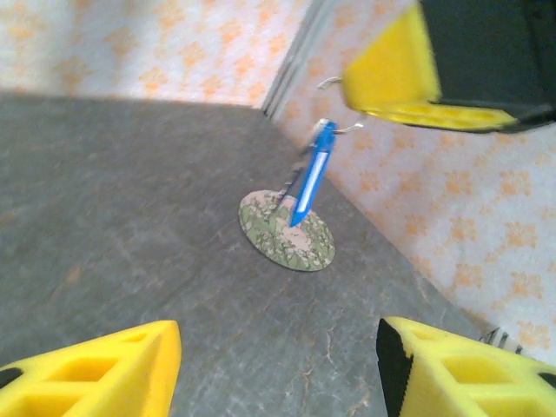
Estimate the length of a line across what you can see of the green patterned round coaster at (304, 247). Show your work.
Physical size ≈ 17.7 cm
Edge pixels: (241, 200), (329, 262)
Size in the image = √((329 − 241)² + (262 − 200)²) = 108 px
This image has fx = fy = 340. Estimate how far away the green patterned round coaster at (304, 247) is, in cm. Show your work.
Distance = focal length × physical size / size in the image = 340 × 17.7 / 108 = 55.7 cm
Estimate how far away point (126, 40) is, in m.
0.584
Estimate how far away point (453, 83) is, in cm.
11.5
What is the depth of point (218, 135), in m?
0.702
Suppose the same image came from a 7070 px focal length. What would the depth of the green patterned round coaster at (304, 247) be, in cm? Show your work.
Distance = focal length × physical size / size in the image = 7070 × 17.7 / 108 = 1158.7 cm
